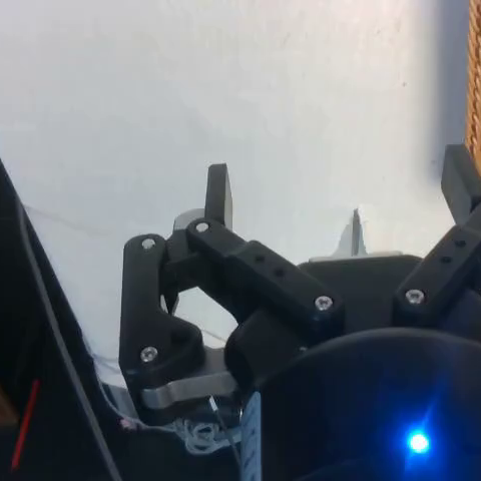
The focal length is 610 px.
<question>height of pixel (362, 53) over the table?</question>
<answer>0.0 centimeters.</answer>
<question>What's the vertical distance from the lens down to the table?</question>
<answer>51.9 centimeters.</answer>
